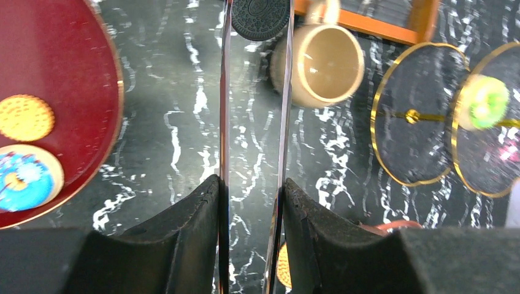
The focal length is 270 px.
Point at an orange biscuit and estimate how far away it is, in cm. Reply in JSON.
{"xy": [24, 116], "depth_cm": 26.9}
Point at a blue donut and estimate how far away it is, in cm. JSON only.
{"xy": [24, 180], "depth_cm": 26.0}
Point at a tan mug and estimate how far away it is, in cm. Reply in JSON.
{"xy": [322, 64], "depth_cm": 34.3}
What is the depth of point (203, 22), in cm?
32.5
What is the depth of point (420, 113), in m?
0.464
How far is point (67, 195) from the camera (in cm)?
28.8
